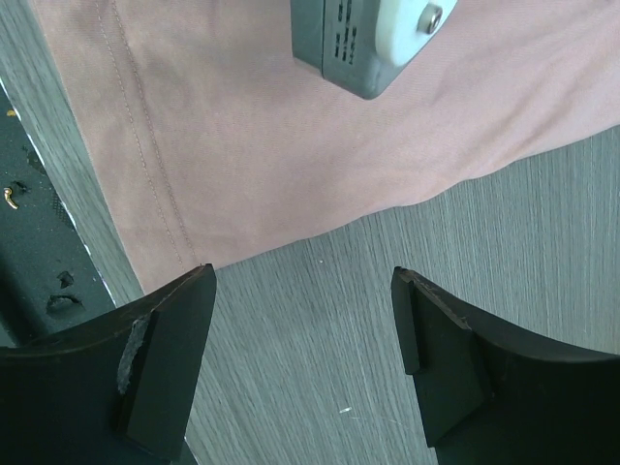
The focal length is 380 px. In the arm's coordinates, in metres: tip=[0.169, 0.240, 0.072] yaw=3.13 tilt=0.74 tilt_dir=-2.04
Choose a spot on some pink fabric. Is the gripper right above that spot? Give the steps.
Pink fabric: pixel (229, 155)
Spot straight below the gripper: (268, 245)
Error right in the picture ≈ -0.019 m
Error up in the picture ≈ 0.046 m
Picture right, in the arm's axes = (cos(yaw), sin(yaw)) = (cos(3.13), sin(3.13)) = (-1.000, 0.012)
Picture up, in the arm's axes = (-sin(yaw), cos(yaw)) = (-0.012, -1.000)
Move = error right × picture right + error up × picture up = -0.019 × (-1.000, 0.012) + 0.046 × (-0.012, -1.000) = (0.018, -0.046) m
Target = tip + move = (0.169, 0.240) + (0.018, -0.046) = (0.187, 0.194) m
Length of the move = √(0.018² + (-0.046)²) = 0.049 m
Lined up (within 0.02 m)? 0.049 ≥ 0.02, so no
